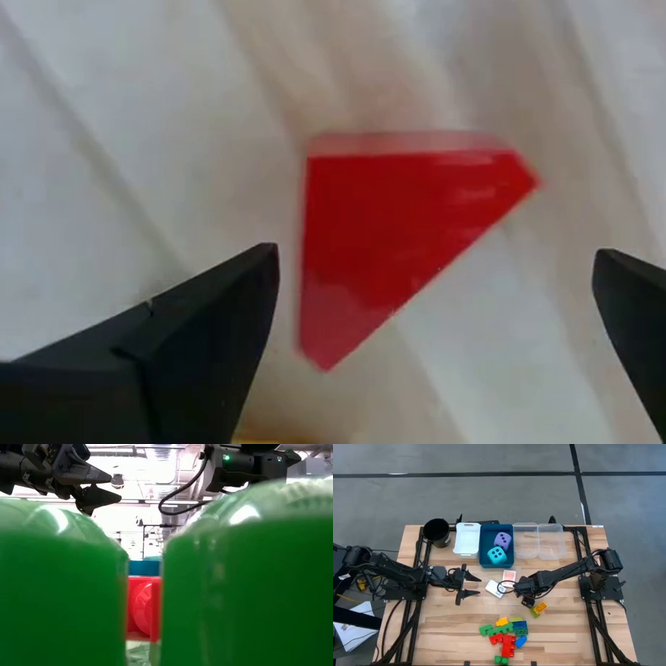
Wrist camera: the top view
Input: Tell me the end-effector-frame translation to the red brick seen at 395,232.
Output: left by 10 millimeters, then up by 9 millimeters, then back by 2 millimeters
